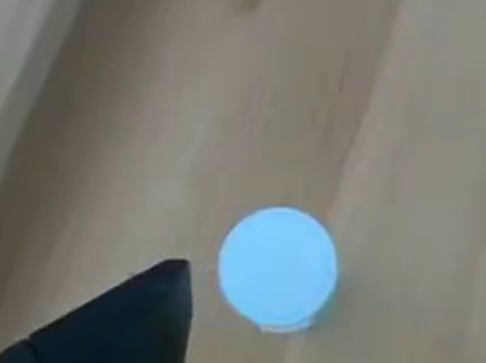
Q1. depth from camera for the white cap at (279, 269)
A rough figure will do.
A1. 6 in

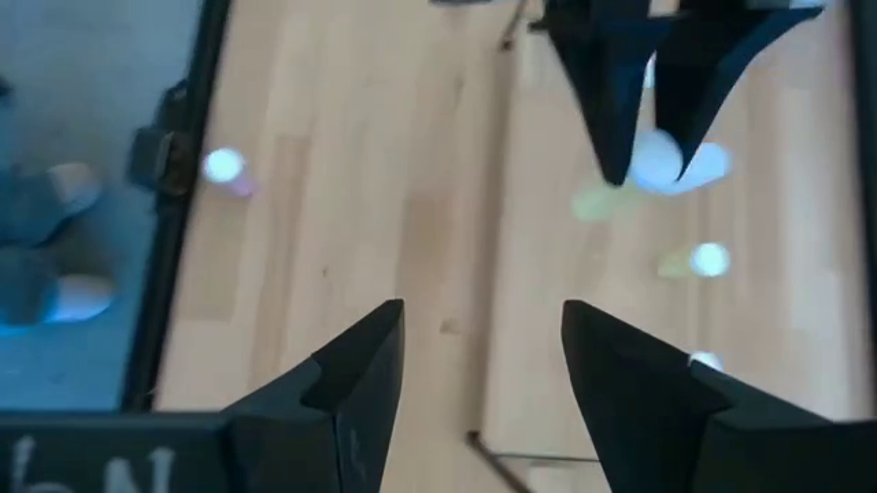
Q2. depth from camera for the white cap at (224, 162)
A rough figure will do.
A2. 14 in

